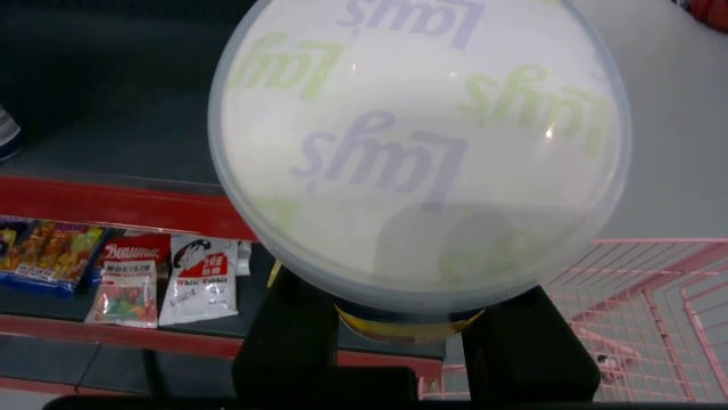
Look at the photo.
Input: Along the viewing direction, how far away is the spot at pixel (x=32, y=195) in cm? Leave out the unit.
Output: 33.3
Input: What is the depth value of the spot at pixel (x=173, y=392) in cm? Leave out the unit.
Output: 97.3
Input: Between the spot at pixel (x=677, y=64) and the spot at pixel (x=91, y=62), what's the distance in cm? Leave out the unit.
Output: 275.7
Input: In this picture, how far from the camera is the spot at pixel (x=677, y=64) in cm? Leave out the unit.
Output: 210.7
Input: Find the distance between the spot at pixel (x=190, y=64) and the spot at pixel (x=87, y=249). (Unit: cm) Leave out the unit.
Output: 49.8
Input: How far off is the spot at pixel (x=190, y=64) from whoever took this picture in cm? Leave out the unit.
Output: 44.4
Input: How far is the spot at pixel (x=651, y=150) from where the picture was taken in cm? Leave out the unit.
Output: 176.7
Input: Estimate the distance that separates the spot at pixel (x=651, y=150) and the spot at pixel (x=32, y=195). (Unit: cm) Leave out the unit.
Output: 221.3
